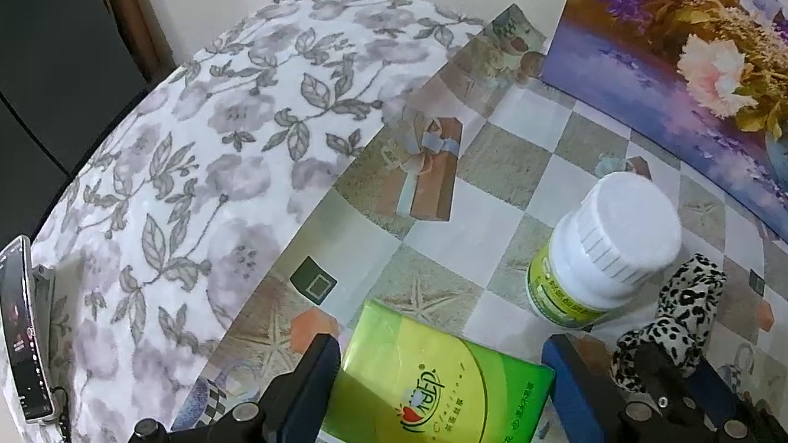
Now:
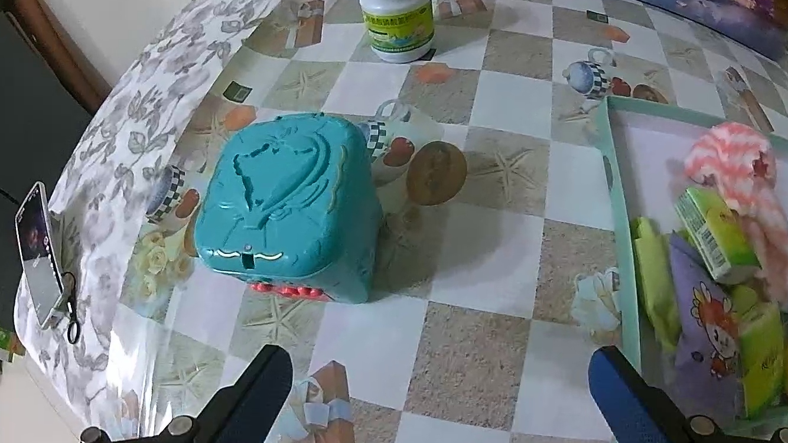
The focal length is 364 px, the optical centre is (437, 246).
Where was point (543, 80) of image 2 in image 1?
hidden
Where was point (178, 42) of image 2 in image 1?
[240, 73]
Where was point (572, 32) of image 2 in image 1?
[732, 310]
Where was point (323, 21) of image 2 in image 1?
[456, 171]
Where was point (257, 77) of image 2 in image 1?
[347, 261]
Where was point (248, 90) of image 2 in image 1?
[330, 282]
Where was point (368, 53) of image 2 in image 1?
[515, 285]
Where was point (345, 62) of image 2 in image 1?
[481, 290]
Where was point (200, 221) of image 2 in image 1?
out of view
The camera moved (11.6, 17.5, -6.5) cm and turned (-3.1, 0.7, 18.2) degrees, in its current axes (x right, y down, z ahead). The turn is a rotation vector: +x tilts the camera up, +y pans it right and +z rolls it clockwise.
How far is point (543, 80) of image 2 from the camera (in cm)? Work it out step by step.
In image 1: hidden, so can't triangulate
Estimated depth ≈ 27.4 cm
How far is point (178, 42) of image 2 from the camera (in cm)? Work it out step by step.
In image 1: (240, 73)
Lens distortion: too large to triangulate
Estimated depth ≈ 36.7 cm
